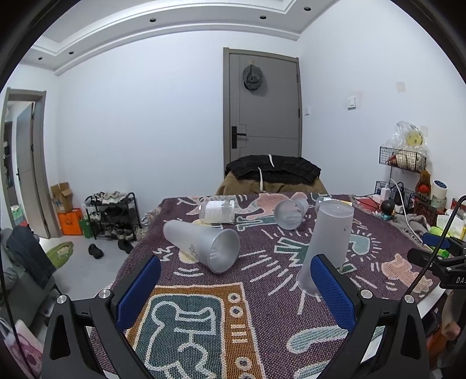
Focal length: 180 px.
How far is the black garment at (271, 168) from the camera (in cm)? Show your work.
True span ≈ 47.9 cm
Edges: (226, 165), (320, 173)
Span in pixels = √((320 − 226)² + (173 − 165)²) = 94 px
Distance = focal length × true span / span in pixels = 180 × 47.9 / 94 = 91.7 cm
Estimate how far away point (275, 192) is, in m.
0.91
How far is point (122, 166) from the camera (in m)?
1.68
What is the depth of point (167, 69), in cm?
141.2
